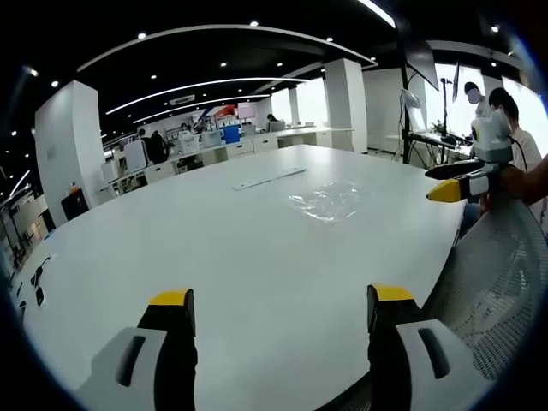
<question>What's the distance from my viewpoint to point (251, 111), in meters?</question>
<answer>4.90</answer>
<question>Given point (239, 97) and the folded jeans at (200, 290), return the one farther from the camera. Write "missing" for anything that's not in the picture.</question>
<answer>missing</answer>
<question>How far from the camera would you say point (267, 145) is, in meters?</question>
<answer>2.58</answer>
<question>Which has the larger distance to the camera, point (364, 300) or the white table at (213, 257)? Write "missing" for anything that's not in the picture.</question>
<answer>white table at (213, 257)</answer>
